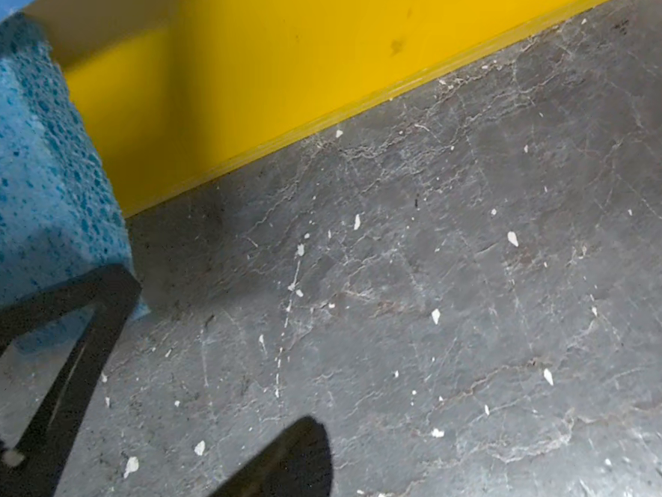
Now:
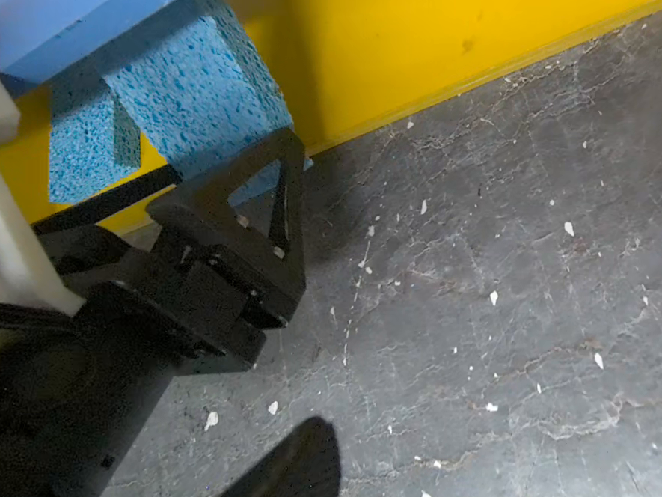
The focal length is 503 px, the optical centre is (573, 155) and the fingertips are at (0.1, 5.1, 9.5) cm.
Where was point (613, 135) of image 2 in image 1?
[556, 138]
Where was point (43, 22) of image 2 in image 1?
out of view
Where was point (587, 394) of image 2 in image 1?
[537, 413]
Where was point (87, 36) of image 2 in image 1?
out of view
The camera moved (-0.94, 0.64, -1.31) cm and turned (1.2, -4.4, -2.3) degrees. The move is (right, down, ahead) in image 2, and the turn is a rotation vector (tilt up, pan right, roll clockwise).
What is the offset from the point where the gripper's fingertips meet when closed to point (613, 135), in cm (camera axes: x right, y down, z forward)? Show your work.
In image 1: (556, 138)
Lens distortion: small
With the camera's turn undone = (556, 138) rotated by (-1.2, 4.4, 2.3) degrees = (595, 149)
Parallax in x = 595 - 613 = -18 px
Pixels from centre = 595 - 573 = 22 px
Depth = (focal length × move right - pixels from centre × move ahead) / parallax = (503 × (-0.94) - 22 × (-1.31)) / (-18) = (-472.82 - (-28.82)) / (-18) = -444 / (-18) = 24.7 cm
Right of the camera = (x - centre x) × depth / focal length = (613 - 573) × 24.7 / 503 = 2.0 cm
Down from the camera = (y - centre y) × depth / focal length = (135 - 155) × 24.7 / 503 = -1.0 cm
Offset = (right, down, depth) - fingertips = (2.0, -1.0, 24.7) - (0.1, 5.1, 9.5) = (1.9, -6.1, 15.2) cm
Between the fingers? no
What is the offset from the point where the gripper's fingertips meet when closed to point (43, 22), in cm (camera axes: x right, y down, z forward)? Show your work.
In image 1: out of view, so can't triangulate
Estimated depth ≈ 16.7 cm
Right of the camera ≈ -17.6 cm
Down from the camera ≈ -4.1 cm
Offset = (right, down, depth) - fingertips = (-17.6, -4.1, 16.7) - (0.1, 5.1, 9.5) = (-17.7, -9.2, 7.2) cm
Between the fingers? no
